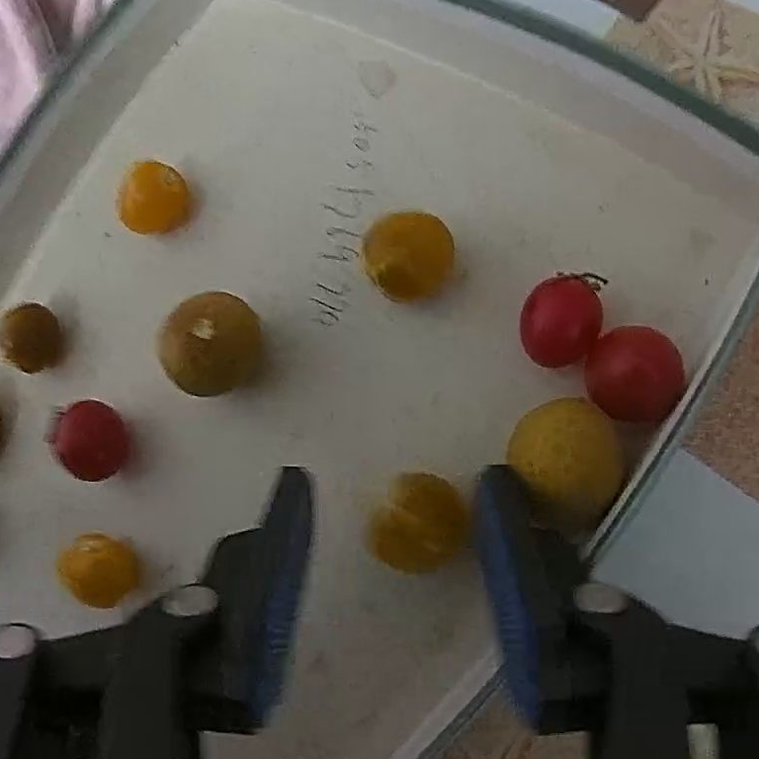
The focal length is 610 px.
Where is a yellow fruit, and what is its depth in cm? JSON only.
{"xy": [419, 530], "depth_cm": 12.5}
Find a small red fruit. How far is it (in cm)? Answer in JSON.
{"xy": [90, 441], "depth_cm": 15.1}
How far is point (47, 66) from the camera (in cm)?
41.5
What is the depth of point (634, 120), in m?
0.14
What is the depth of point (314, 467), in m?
0.15
